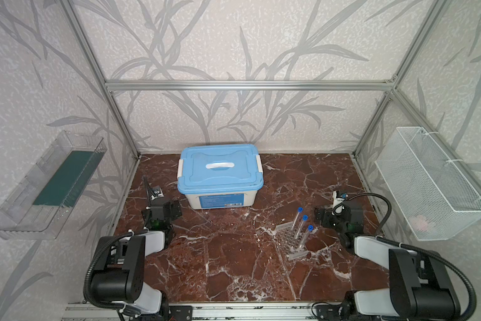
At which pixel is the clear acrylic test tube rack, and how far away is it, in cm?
(295, 248), 90.0 cm
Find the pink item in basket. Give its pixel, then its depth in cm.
(420, 222), 74.0 cm
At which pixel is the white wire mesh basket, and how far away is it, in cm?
(434, 189), 64.7 cm
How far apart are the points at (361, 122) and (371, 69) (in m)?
0.270
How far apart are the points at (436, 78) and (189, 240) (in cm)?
106.4
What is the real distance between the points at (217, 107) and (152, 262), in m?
0.712
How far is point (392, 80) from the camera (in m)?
0.950
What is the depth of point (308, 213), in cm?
101.3
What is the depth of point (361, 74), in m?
0.957
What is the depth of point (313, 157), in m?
1.222
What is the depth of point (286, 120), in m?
1.139
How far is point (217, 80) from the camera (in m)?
0.970
